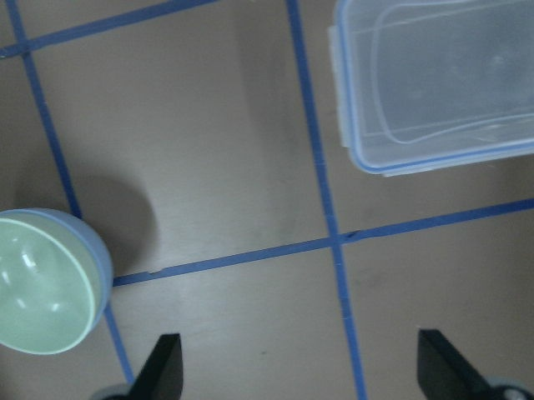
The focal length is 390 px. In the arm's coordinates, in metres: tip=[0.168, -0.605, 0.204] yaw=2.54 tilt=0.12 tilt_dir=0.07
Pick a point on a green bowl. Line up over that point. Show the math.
Green bowl: pixel (51, 285)
Going straight down, the gripper lands at: (301, 218)
Gap right in the image ~ -0.252 m
Gap up in the image ~ -0.065 m
Image right, in the arm's axes = (cos(yaw), sin(yaw)) = (cos(2.54), sin(2.54)) = (-0.824, 0.566)
Image up, in the arm's axes = (-sin(yaw), cos(yaw)) = (-0.566, -0.824)
Move = gap right * image right + gap up * image up = -0.252 * (-0.824, 0.566) + (-0.065) * (-0.566, -0.824) = (0.244, -0.089) m
Target = tip + move = (0.168, -0.605) + (0.244, -0.089) = (0.412, -0.694) m
Distance to move = sqrt(0.244**2 + (-0.089)**2) = 0.260 m
Lined up before moving (within 0.02 m)? 0.260 >= 0.02, so no
